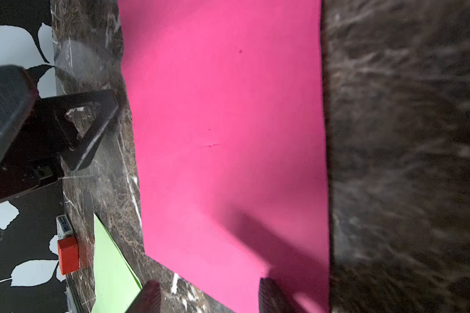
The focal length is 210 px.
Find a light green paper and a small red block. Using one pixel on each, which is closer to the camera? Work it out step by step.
Light green paper: pixel (117, 283), depth ≈ 24.6 cm
Small red block: pixel (66, 245), depth ≈ 40.1 cm
Depths: 24.6 < 40.1
Closer to the camera: light green paper
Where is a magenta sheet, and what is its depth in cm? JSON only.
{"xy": [221, 59], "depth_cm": 10.1}
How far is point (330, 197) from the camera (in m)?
0.073
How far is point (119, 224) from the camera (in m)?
0.231
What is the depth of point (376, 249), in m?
0.065
